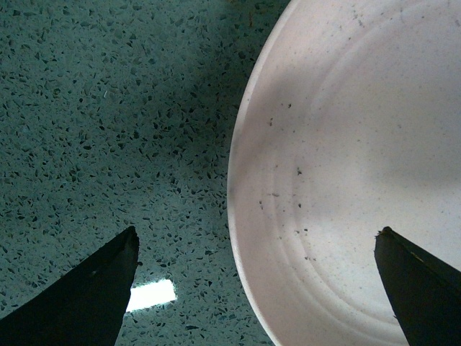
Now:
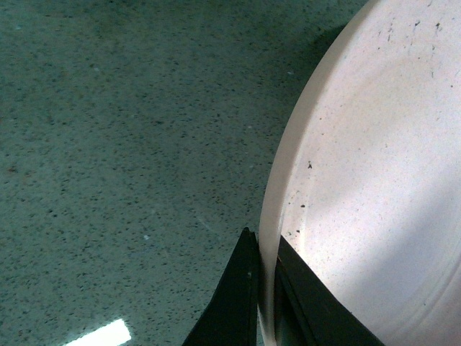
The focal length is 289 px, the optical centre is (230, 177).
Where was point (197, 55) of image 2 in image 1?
out of view
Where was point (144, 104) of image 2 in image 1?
out of view
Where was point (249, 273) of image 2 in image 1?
on the gripper
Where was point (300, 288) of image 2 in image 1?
on the gripper
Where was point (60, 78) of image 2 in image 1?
out of view
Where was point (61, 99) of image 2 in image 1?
out of view
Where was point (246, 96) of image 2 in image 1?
out of view
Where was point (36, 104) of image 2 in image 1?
out of view
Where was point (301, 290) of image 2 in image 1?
on the gripper
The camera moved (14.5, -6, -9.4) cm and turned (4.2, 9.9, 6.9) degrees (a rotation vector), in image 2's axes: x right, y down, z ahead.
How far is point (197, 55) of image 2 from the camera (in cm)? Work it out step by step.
Same point in image 1: out of view, so can't triangulate
Estimated depth: about 25.0 cm
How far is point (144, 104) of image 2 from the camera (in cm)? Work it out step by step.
Same point in image 1: out of view, so can't triangulate
Estimated depth: about 24.2 cm
